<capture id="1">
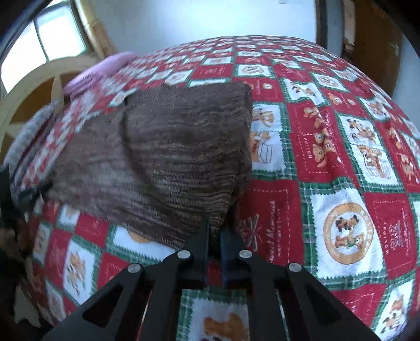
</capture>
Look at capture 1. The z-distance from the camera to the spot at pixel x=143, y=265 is 11.8 cm.
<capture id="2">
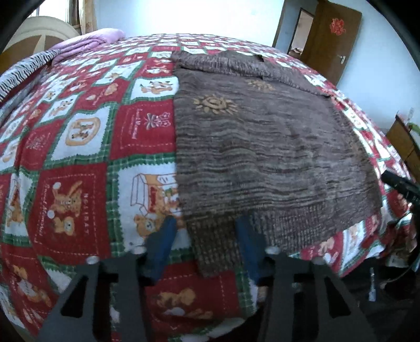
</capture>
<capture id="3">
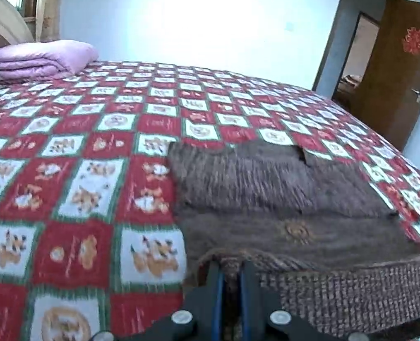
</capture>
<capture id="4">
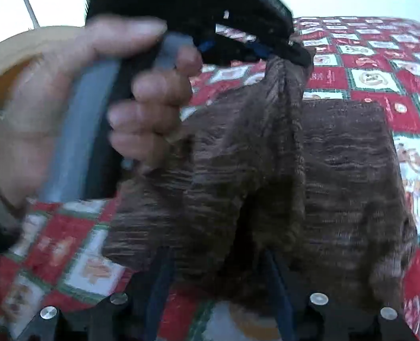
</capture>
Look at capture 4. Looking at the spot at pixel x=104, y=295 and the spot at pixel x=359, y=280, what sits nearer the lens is the spot at pixel x=359, y=280.
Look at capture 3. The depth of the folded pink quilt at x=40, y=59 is 77.8 cm.
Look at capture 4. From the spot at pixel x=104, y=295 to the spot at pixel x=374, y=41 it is 74.3 cm.
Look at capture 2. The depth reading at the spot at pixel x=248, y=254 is 7.8 cm.
